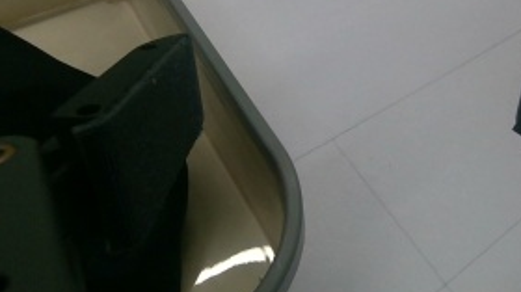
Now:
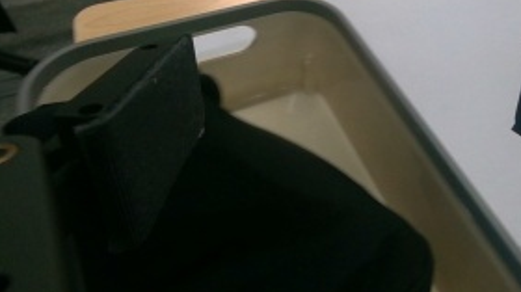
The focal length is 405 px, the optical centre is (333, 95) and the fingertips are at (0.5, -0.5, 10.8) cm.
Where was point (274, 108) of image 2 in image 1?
[68, 24]
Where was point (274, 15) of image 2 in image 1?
out of view
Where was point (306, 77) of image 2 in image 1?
out of view
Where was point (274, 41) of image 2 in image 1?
out of view
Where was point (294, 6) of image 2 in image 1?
out of view
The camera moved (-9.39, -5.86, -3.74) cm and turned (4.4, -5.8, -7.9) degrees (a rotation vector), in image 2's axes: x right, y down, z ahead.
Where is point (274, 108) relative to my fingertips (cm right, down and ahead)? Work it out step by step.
Same point in image 1: (68, 24)
Lens distortion: small
With the camera's turn undone = (68, 24) rotated by (-4.4, 5.8, 7.9) degrees = (135, 28)
Shift in x = 135 − 274 = -139 px
Pixels from centre = 135 − 333 = -198 px
Depth = (focal length × move right − pixels from centre × move ahead) / shift = (405 × (-9.39) − (-198) × (-3.74)) / (-139) = (-3802.95 − 740.52) / (-139) = -4543.47 / (-139) = 32.7 cm
Right of the camera = (x − centre x) × depth / focal length = (274 − 333) × 32.7 / 405 = -4.8 cm
Down from the camera = (y − centre y) × depth / focal length = (108 − 95) × 32.7 / 405 = 1.0 cm
Offset = (right, down, depth) − fingertips = (-4.8, 1.0, 32.7) − (0.5, -0.5, 10.8) = (-5.3, 1.5, 21.9) cm
Would the fingertips close on that exact spot? no
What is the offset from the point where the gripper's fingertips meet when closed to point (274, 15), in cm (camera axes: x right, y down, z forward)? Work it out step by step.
Same point in image 1: out of view, so can't triangulate
Estimated depth ≈ 28.4 cm
Right of the camera = (x − centre x) × depth / focal length = (274 − 333) × 28.4 / 405 = -4.1 cm
Down from the camera = (y − centre y) × depth / focal length = (15 − 95) × 28.4 / 405 = -5.6 cm
Offset = (right, down, depth) − fingertips = (-4.1, -5.6, 28.4) − (0.5, -0.5, 10.8) = (-4.6, -5.1, 17.6) cm
Would the fingertips close on that exact spot? no
